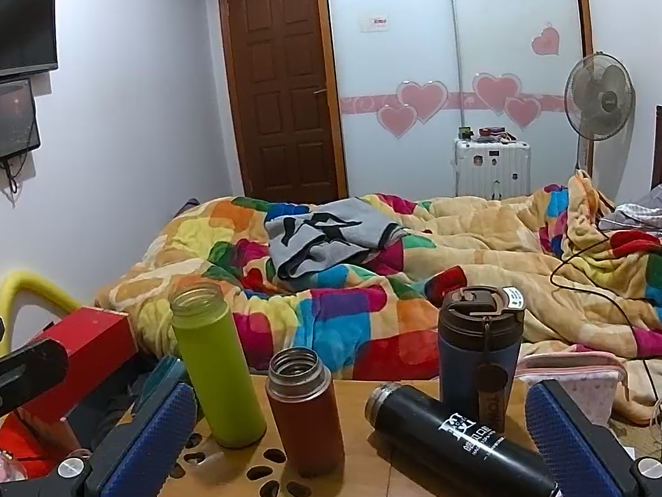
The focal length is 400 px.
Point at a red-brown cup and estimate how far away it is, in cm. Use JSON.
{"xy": [306, 412], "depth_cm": 32.4}
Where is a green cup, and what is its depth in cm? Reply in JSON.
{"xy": [218, 364], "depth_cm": 35.6}
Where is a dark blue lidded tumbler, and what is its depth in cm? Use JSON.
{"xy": [481, 358], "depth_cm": 33.3}
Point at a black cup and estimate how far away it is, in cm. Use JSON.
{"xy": [462, 453], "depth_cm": 30.9}
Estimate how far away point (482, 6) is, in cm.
175.5
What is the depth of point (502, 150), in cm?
170.1
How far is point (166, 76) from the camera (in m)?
2.026
